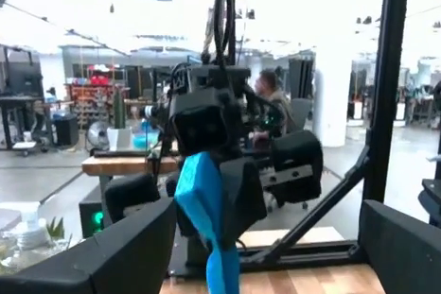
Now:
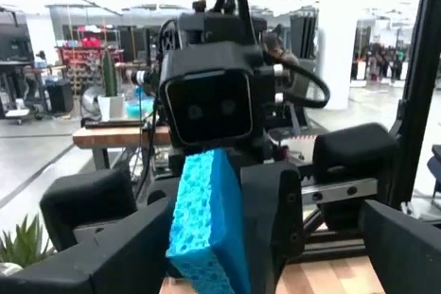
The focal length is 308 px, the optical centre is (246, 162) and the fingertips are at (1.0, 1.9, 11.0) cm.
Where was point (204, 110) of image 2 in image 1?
[197, 129]
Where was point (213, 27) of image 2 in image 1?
[215, 74]
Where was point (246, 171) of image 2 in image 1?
[223, 165]
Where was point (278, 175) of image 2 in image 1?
[242, 165]
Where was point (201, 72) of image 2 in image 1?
[193, 108]
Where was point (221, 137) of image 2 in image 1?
[208, 145]
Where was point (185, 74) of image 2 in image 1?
[184, 110]
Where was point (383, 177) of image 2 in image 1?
[315, 163]
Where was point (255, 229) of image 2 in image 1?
[227, 195]
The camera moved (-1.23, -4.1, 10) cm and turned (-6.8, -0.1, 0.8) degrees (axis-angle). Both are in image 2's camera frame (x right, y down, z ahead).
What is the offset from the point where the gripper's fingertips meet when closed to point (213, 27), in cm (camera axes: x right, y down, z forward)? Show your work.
Same point in image 1: (215, 74)
Lens distortion: small
Corrected for the turn = (215, 74) rotated by (6.8, 0.1, -0.8) degrees = (213, 33)
Parallax in y = 33 - 27 = 6 px, too small to triangulate
Depth by eye ≈ 21.8 cm
Right of the camera = (x - centre x) · depth / focal length = (213 - 246) · 21.8 / 308 = -2.3 cm
Down from the camera = (y - centre y) · depth / focal length = (27 - 162) · 21.8 / 308 = -9.6 cm
Offset = (right, down, depth) - fingertips = (-2.3, -9.6, 21.8) - (1.0, 1.9, 11.0) = (-3.3, -11.5, 10.8) cm
Would the fingertips close on that exact spot? no
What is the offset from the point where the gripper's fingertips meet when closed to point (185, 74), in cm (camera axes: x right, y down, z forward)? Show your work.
Same point in image 1: (184, 110)
Lens distortion: small
Corrected for the turn = (184, 110) rotated by (6.8, 0.1, -0.8) degrees = (182, 72)
Parallax in x = 182 - 185 = -3 px, too small to triangulate
Depth by eye ≈ 16.0 cm
Right of the camera = (x - centre x) · depth / focal length = (185 - 246) · 16.0 / 308 = -3.2 cm
Down from the camera = (y - centre y) · depth / focal length = (74 - 162) · 16.0 / 308 = -4.6 cm
Offset = (right, down, depth) - fingertips = (-3.2, -4.6, 16.0) - (1.0, 1.9, 11.0) = (-4.2, -6.5, 5.0) cm
Would the fingertips close on that exact spot? no
